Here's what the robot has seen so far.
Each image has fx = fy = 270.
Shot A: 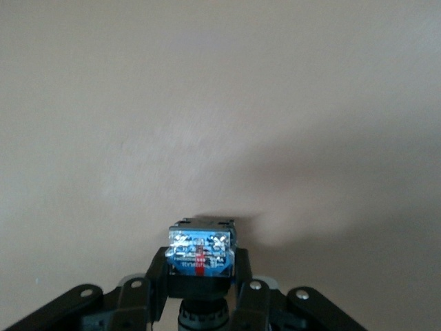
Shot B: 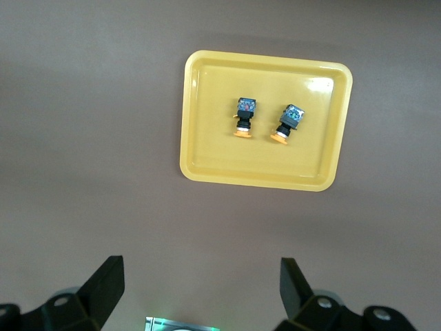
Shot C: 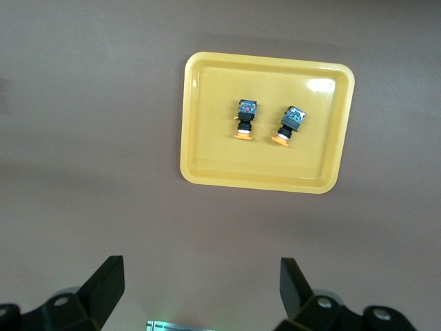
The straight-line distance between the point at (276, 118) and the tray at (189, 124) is 184 mm.
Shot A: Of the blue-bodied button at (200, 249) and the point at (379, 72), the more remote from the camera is the point at (379, 72).
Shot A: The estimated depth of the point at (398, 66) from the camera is 155 mm.
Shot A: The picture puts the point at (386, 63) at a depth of 156 mm.
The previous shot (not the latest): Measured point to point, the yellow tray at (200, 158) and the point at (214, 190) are 80 mm apart.
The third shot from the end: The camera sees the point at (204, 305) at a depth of 133 mm.
